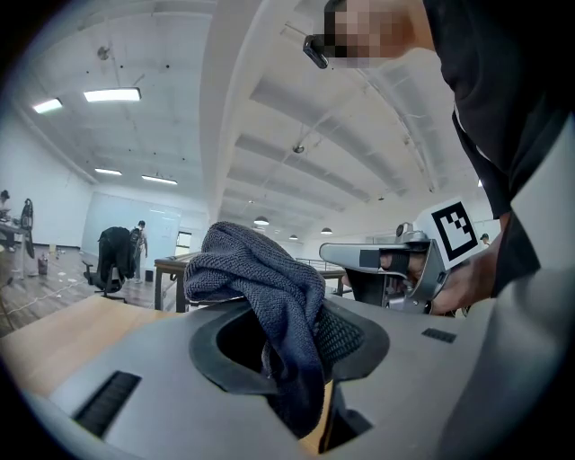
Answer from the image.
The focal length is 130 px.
Between the cloth at pixel x=256, y=279 and the point at x=196, y=117, what's closest to the camera?
Answer:
The cloth at pixel x=256, y=279, by the look of it.
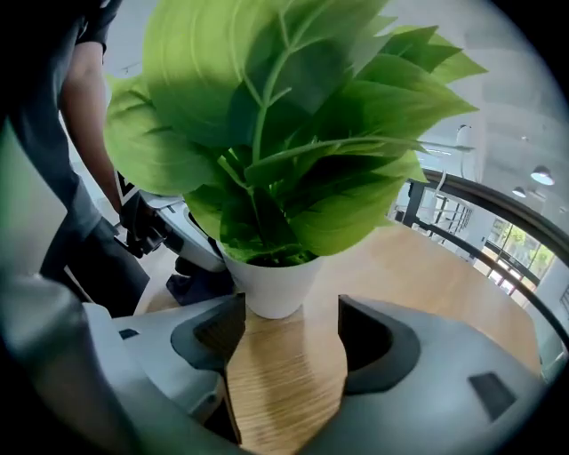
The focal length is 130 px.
Between the point at x=268, y=317 and the point at x=163, y=209, what's closest to the camera?
Answer:
The point at x=163, y=209, by the look of it.
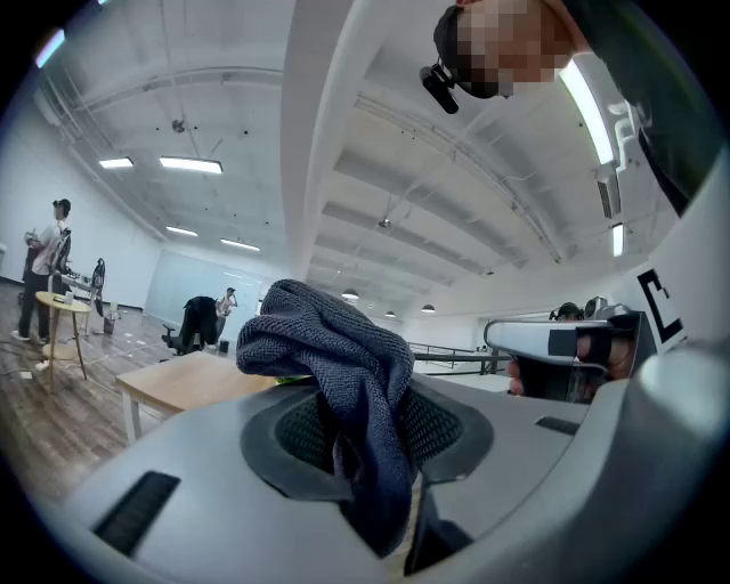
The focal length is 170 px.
Between the point at x=497, y=176 and the point at x=246, y=172, what's closest to the camera?
Answer:
The point at x=497, y=176, by the look of it.
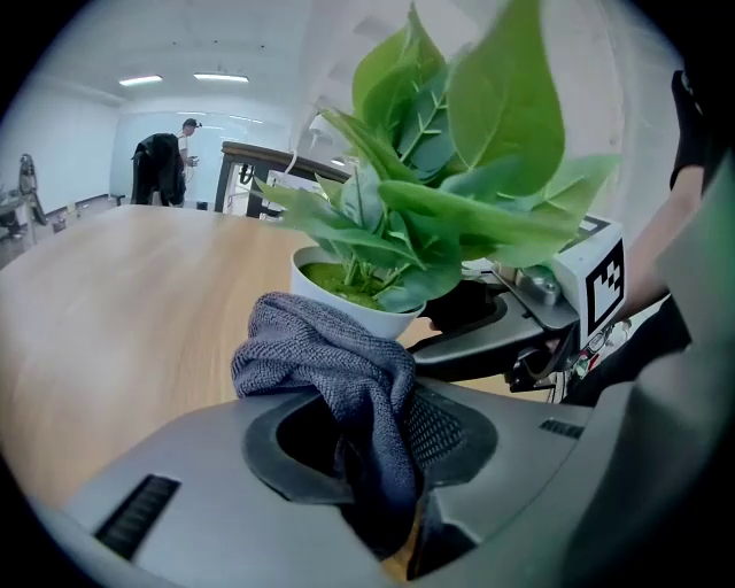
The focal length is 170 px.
Between the point at x=432, y=345 and the point at x=449, y=392, what's closest to the camera?
Answer:
The point at x=449, y=392, by the look of it.
